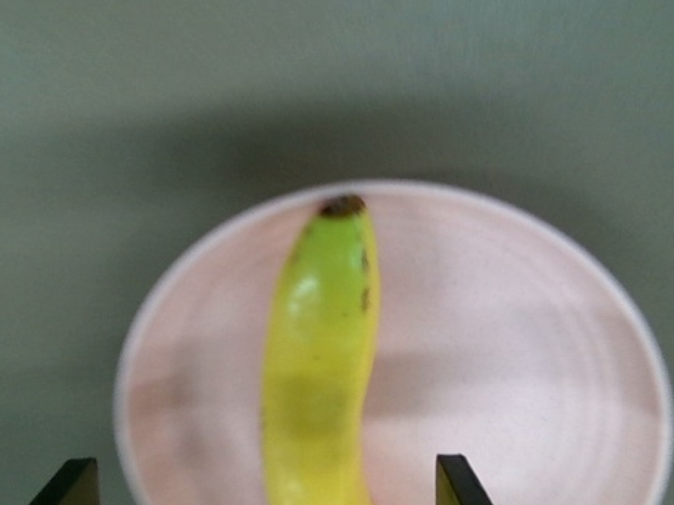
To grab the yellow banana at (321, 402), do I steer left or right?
right
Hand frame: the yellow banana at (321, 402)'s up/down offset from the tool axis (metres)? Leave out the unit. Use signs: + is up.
+0.007
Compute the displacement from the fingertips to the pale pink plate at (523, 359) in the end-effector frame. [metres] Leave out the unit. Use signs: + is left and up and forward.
-0.091, +0.017, +0.046
